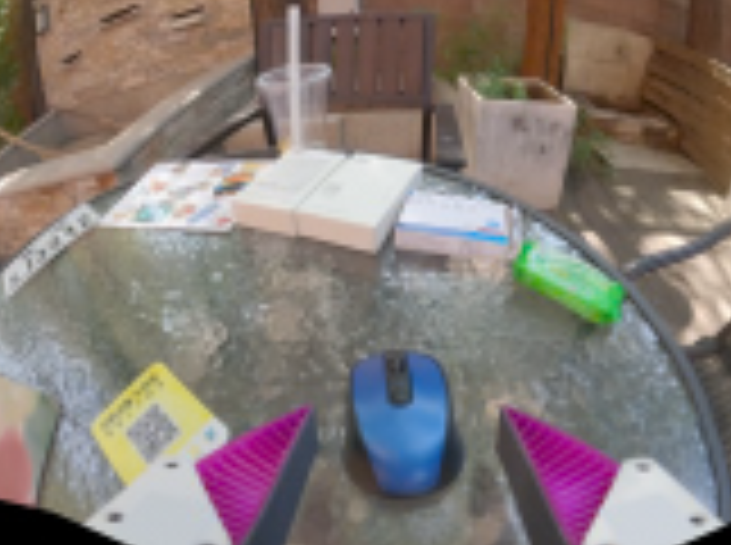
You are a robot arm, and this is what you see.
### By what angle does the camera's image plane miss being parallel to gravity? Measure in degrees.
42 degrees

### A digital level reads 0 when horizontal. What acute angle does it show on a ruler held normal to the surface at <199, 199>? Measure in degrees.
90 degrees

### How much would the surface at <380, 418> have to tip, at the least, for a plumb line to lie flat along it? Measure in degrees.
84 degrees

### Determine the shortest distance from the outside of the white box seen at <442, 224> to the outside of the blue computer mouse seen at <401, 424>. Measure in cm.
13 cm

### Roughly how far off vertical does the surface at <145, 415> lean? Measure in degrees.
89 degrees

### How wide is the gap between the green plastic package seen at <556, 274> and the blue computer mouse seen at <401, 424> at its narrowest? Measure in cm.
11 cm

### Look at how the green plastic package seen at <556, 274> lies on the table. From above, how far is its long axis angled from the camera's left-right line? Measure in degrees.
45 degrees

